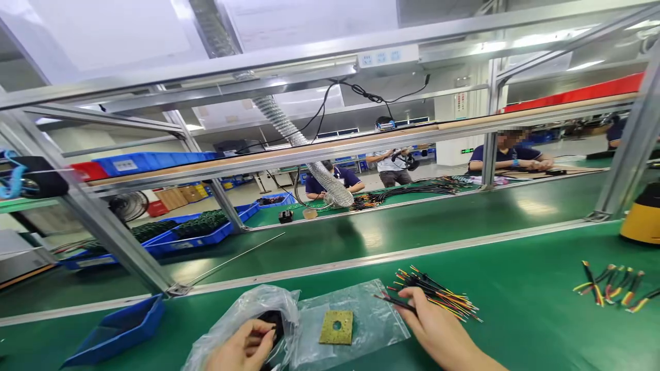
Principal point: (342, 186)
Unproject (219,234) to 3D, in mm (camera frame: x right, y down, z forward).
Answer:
(-695, 358, 923)

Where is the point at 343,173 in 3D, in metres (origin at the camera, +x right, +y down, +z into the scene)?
(0.003, -0.151, 1.459)

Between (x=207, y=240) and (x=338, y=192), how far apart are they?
799mm

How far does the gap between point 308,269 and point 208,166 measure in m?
0.514

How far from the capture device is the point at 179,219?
132.4 cm

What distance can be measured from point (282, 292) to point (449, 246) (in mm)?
506

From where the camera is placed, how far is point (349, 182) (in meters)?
1.474

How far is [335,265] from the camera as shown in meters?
0.553

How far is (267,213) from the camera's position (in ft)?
4.145

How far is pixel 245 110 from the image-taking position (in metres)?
0.779

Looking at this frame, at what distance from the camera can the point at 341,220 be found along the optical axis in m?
0.939

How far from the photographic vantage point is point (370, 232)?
823 millimetres

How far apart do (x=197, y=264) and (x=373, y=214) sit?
86.1cm

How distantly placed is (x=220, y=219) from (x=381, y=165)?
5.339 feet

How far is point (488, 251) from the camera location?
1.551ft

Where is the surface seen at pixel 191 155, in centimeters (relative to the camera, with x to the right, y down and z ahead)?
(-51.3, -14.1, 55.5)

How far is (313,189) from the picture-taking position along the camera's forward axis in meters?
1.487
